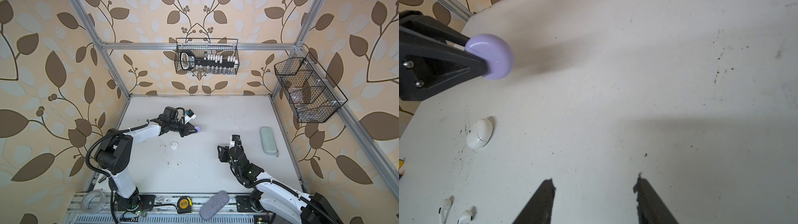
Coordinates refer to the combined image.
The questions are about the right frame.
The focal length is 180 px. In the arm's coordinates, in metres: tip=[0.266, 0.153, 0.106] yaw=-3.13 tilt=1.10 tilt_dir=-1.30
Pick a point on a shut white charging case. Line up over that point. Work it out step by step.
Shut white charging case: at (479, 133)
Going straight down, the gripper lands at: (638, 198)
Offset right in the image ~ -0.254 m
Offset up in the image ~ 0.095 m
Image right, in the arm's axes = (cos(yaw), sin(yaw)) = (cos(-3.13), sin(-3.13)) = (-1.000, -0.012)
Image up, in the arm's axes = (-sin(yaw), cos(yaw)) = (0.012, -1.000)
Move = offset right * image right + offset up * image up = -0.254 * (-1.000, -0.012) + 0.095 * (0.012, -1.000) = (0.255, -0.092) m
Target = tip + move = (0.266, 0.153) + (0.255, -0.092) = (0.521, 0.061) m
Length of the move = sqrt(0.255**2 + (-0.092)**2) = 0.271 m
Already lined up (within 0.02 m)? 0.271 >= 0.02, so no
